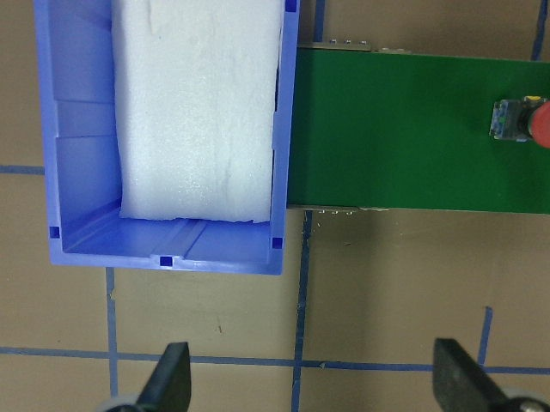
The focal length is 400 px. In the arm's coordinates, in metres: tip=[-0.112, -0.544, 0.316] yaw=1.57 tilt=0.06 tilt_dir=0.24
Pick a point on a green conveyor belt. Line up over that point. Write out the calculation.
Green conveyor belt: at (390, 128)
Going straight down, the gripper lands at: (285, 210)
Offset right in the picture ≈ 0.101 m
Offset up in the picture ≈ 0.093 m
Picture right, in the arm's axes = (cos(yaw), sin(yaw)) = (cos(1.57), sin(1.57)) = (0.001, 1.000)
Picture up, in the arm's axes = (-sin(yaw), cos(yaw)) = (-1.000, 0.001)
Move = offset right × picture right + offset up × picture up = 0.101 × (0.001, 1.000) + 0.093 × (-1.000, 0.001) = (-0.093, 0.101) m
New position = tip + move = (-0.112, -0.544) + (-0.093, 0.101) = (-0.205, -0.443) m
Distance to move = √((-0.093)² + 0.101²) = 0.137 m
Lined up before the move (within 0.02 m)? 0.137 ≥ 0.02, so no
